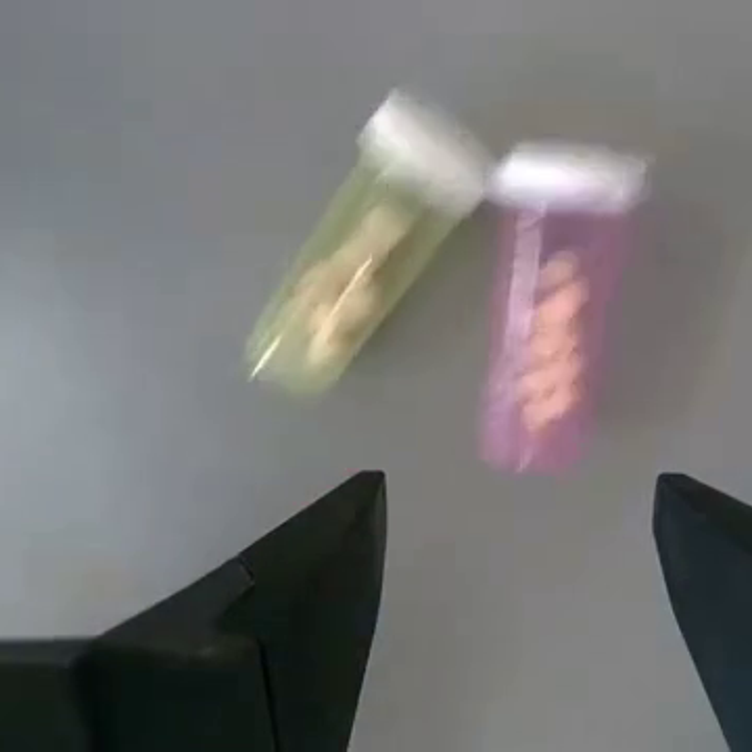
Someone behind the camera is looking at the pink bottle seen at 550,333. Which way should they turn their head to see the yellow-green bottle seen at 351,264, right or left? left
To find the pink bottle seen at 550,333 in the image after spotting the yellow-green bottle seen at 351,264, should I look right or left? right
